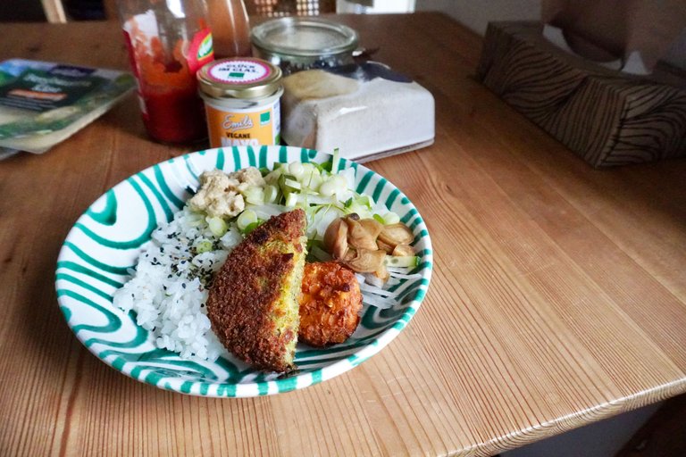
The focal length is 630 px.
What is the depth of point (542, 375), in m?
0.409
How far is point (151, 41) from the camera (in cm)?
54.7
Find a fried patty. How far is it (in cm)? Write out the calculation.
Pixel: (261, 293)
Edges: (248, 362), (280, 214)
Size in pixels = sqrt((280 - 248)^2 + (362 - 214)^2) = 151 px
Physical size ≈ 9.5 cm
Distance from the camera = focal length * physical size / size in pixels = 630 * 9.5 / 151 = 39.6 cm
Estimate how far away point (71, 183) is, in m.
0.557
